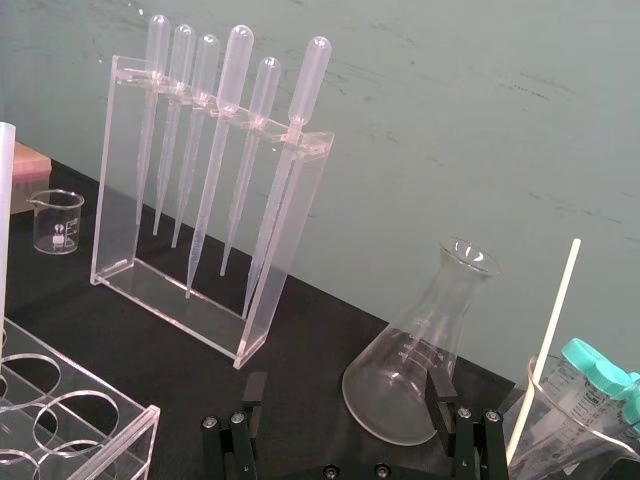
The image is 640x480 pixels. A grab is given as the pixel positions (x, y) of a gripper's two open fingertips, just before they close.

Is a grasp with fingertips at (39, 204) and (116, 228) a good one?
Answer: No

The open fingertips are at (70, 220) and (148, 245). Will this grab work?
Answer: No

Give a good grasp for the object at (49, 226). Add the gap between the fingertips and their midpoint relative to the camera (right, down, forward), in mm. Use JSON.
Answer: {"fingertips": [[14, 224], [95, 227]], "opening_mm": 62, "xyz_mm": [-248, -18, 362]}

